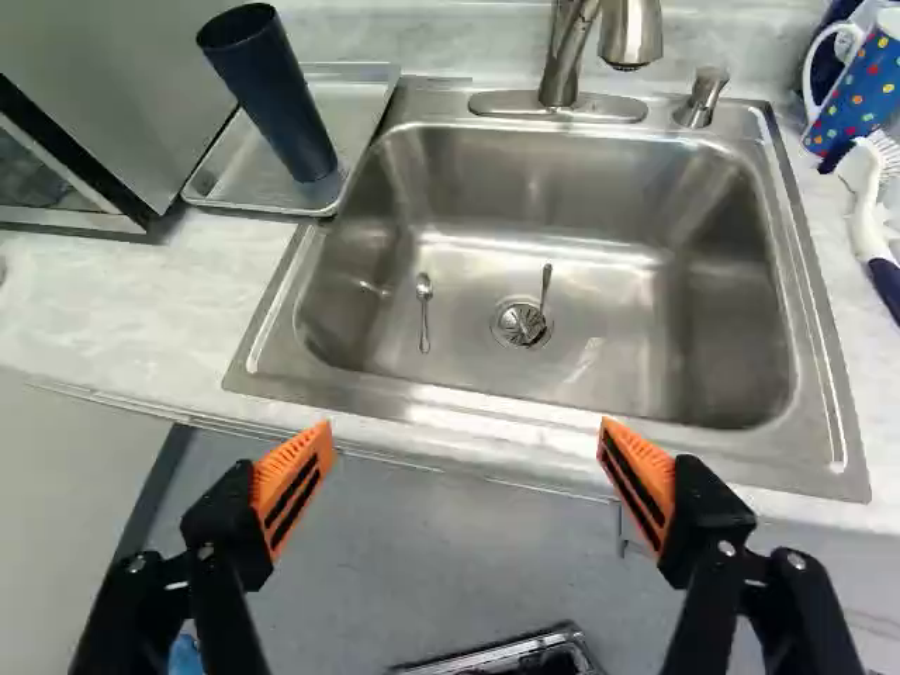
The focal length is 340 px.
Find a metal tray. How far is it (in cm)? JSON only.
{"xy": [239, 175], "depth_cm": 49.9}
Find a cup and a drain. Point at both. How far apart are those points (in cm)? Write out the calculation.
Cup: pixel (245, 42), depth ≈ 31.9 cm
Drain: pixel (516, 324), depth ≈ 61.7 cm
Offset in the image plane ≈ 40.1 cm
Depth offset = 61.7 − 31.9 = 29.8 cm
Total distance = √(offset in the image plane² + depth offset²) = √(40.1² + 29.8²) = 50.0 cm
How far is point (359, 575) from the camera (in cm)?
105.0
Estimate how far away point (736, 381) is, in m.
0.399
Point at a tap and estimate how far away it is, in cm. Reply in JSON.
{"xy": [629, 45], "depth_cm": 25.6}
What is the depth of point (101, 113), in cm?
34.7
